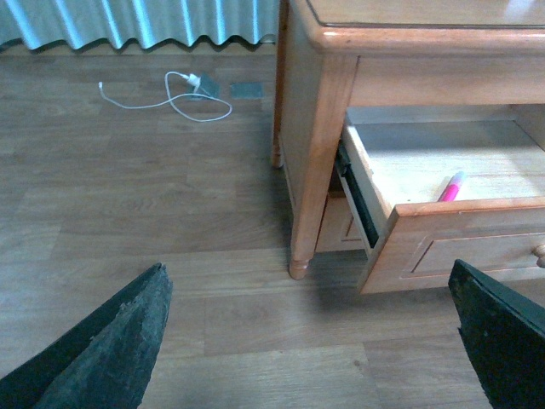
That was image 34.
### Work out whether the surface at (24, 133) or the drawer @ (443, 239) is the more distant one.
The surface at (24, 133) lies farther out.

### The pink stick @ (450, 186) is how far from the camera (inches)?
It's 18.1 inches away.

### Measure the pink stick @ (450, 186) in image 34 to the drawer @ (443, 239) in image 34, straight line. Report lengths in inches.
6.7 inches

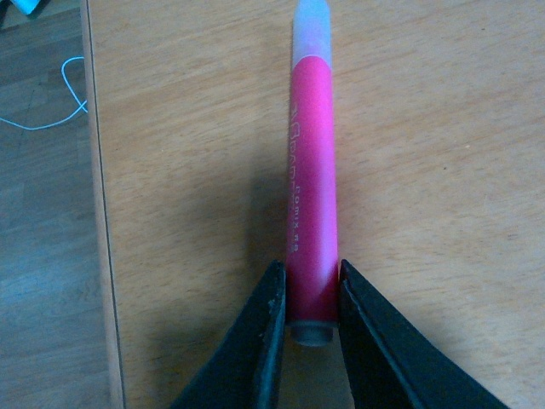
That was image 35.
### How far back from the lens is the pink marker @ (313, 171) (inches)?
Around 4.2 inches.

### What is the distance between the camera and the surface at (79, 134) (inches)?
Maybe 31.7 inches.

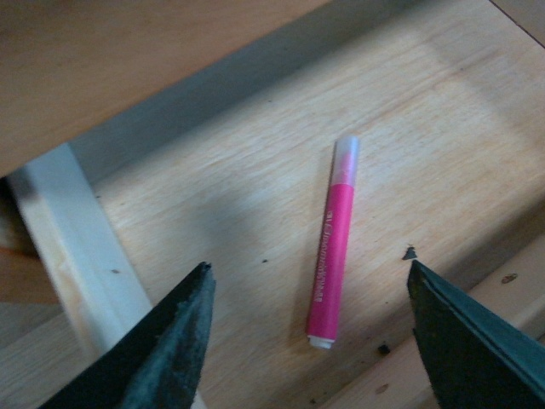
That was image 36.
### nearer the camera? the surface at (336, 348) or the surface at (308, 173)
The nearer one is the surface at (336, 348).

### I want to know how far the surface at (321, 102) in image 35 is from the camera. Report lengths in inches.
Depth: 4.7 inches.

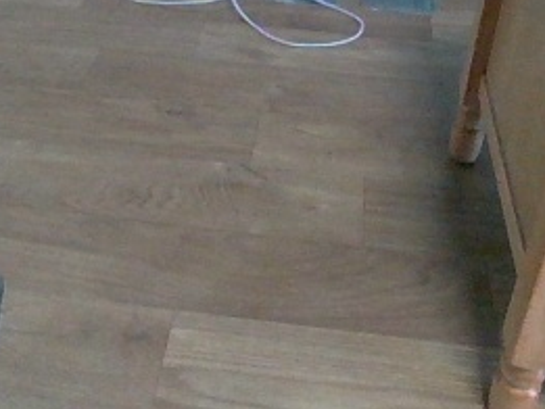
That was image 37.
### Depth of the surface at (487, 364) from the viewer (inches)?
I'd estimate 30.4 inches.

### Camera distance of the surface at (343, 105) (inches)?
The surface at (343, 105) sits about 42.5 inches away.

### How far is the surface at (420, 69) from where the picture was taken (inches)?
Somewhere near 45.6 inches.

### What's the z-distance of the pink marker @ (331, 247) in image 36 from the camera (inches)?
About 8.1 inches.

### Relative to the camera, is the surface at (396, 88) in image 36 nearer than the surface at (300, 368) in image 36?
no

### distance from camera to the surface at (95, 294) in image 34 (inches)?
About 26.7 inches.

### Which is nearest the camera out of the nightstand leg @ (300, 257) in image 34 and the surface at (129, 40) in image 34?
Pretty sure it's the nightstand leg @ (300, 257) in image 34.

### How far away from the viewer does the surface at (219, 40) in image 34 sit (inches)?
54.9 inches.

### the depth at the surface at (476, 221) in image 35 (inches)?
Roughly 4.3 inches.

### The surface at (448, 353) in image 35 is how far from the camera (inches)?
I'd say 3.8 inches.

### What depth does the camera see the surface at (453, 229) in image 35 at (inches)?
About 4.3 inches from the camera.

